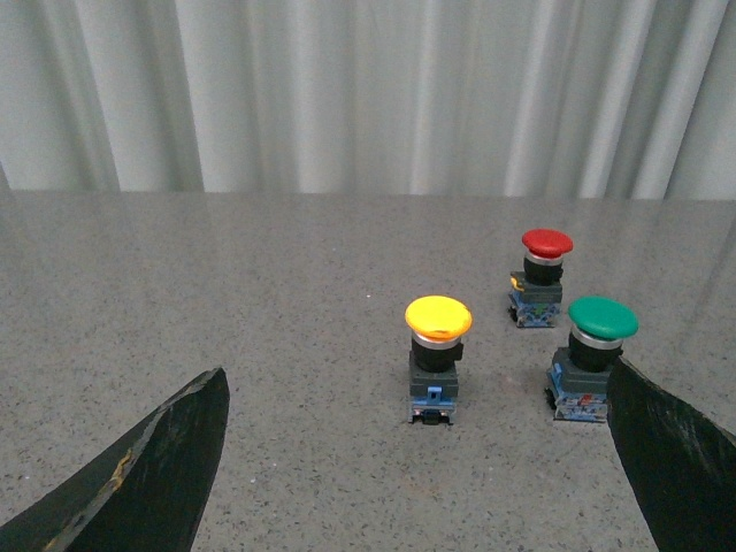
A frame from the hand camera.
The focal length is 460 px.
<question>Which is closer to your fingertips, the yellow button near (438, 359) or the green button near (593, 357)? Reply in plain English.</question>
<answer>Closer one's the yellow button.</answer>
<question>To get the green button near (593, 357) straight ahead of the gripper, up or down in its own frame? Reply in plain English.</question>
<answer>For pointing at the green button near (593, 357), the required vertical shift in the tool frame is down.</answer>
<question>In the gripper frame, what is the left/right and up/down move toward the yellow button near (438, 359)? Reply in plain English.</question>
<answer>It's 3.2 cm right and 10.7 cm down in the gripper's frame.</answer>
